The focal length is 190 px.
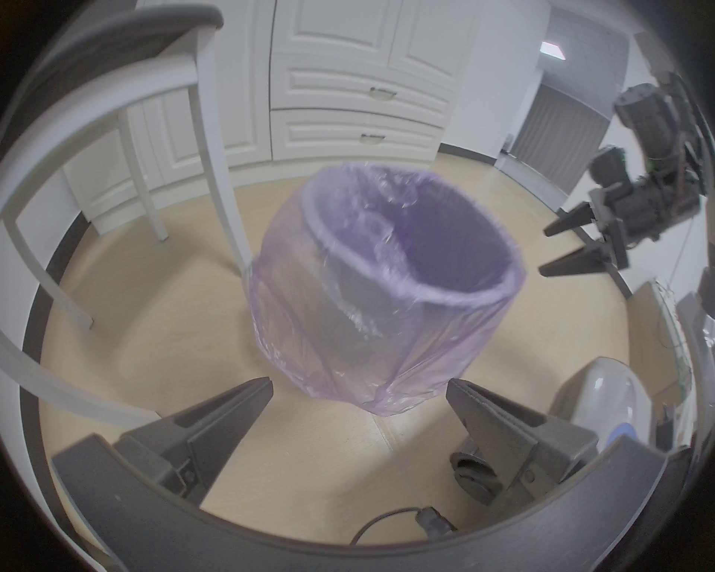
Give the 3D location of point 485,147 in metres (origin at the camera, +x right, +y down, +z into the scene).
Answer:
(1.385, -1.499, 1.547)

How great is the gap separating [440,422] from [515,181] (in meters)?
2.599

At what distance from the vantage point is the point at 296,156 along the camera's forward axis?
618 millimetres

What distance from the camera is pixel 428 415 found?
274mm

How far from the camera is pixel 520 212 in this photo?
0.956m

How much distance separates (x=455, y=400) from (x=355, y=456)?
0.249m

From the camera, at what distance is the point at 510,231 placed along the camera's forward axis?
73.8 centimetres

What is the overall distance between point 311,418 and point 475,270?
30.5 cm

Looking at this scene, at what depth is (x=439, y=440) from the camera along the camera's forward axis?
248 millimetres

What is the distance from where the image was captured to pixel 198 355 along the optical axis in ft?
0.886

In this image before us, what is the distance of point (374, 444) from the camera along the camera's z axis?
9.43 inches

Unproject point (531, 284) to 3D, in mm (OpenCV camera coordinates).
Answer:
(609, -7, 528)

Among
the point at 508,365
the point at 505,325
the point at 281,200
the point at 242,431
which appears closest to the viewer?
the point at 242,431

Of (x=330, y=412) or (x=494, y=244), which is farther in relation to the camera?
(x=330, y=412)

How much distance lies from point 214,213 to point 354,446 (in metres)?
0.698

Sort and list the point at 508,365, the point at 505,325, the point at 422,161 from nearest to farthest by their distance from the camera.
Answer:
1. the point at 508,365
2. the point at 505,325
3. the point at 422,161

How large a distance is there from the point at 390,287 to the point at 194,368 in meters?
0.362

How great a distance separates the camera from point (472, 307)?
11.9 centimetres

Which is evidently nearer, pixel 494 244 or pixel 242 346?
pixel 494 244

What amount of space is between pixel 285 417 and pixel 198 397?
0.500 feet

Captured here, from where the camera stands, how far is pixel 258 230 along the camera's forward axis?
0.478 meters

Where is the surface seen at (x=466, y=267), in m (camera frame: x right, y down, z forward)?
(0.134, -0.024, 0.217)

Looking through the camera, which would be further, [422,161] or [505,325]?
[422,161]
